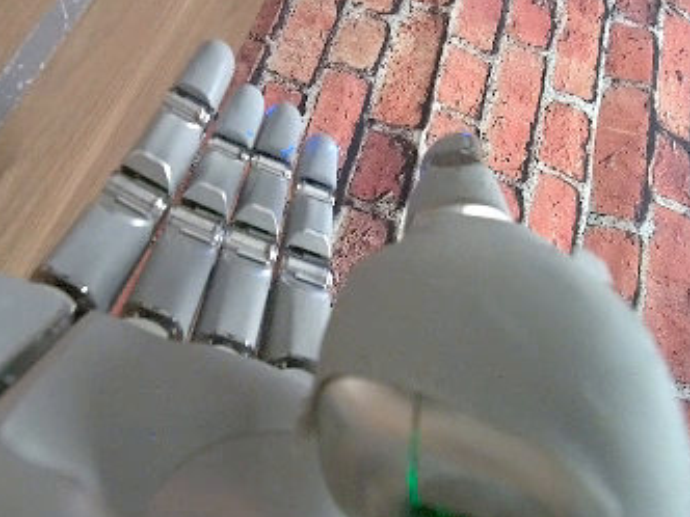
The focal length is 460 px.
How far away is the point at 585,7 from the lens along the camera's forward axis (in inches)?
26.88

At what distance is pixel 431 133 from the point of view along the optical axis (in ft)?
1.845

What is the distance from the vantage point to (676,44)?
2.296ft

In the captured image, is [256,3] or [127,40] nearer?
[127,40]

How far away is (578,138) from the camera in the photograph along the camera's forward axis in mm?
614

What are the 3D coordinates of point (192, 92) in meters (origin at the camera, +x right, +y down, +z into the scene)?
(-0.038, -0.038, 0.107)

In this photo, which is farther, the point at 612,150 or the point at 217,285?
the point at 612,150

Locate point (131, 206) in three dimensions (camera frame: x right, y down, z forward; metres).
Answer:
(-0.046, -0.010, 0.092)

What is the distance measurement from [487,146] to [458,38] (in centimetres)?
14.8

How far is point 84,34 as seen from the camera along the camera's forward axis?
0.733ft

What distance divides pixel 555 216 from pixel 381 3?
0.331 meters

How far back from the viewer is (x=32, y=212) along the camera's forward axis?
0.762ft

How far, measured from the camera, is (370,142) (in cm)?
54.3

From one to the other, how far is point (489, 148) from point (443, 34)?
159 mm

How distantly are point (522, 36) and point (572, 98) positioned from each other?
3.89 inches

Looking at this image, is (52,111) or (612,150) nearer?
(52,111)

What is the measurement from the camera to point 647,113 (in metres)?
0.649

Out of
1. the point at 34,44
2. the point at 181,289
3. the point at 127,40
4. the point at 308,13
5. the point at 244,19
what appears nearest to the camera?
the point at 181,289

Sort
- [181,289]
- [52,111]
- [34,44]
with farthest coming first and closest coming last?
[52,111] → [34,44] → [181,289]

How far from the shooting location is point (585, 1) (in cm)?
68.7

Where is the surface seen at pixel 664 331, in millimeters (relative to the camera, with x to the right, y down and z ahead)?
(324, 68, 555)

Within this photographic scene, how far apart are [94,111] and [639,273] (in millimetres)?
571

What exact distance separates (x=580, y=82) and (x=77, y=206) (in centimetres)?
61.7
